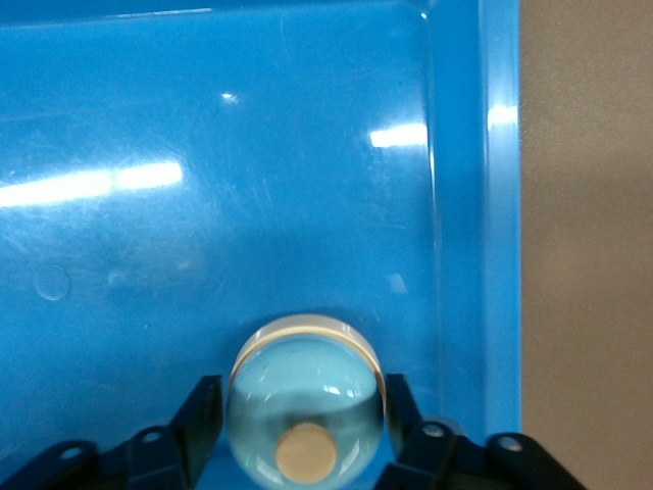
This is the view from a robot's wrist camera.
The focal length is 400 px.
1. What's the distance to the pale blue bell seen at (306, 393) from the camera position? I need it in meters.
Somewhere near 0.128 m.
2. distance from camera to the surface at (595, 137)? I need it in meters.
Looks like 0.171 m.
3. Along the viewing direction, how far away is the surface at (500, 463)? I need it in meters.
Somewhere near 0.097 m.
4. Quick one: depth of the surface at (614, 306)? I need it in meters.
0.181 m.
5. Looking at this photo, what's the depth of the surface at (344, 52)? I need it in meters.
Looks like 0.163 m.
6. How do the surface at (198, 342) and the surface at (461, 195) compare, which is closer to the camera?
That's the surface at (461, 195).
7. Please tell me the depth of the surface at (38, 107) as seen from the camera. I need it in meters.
Close to 0.167 m.
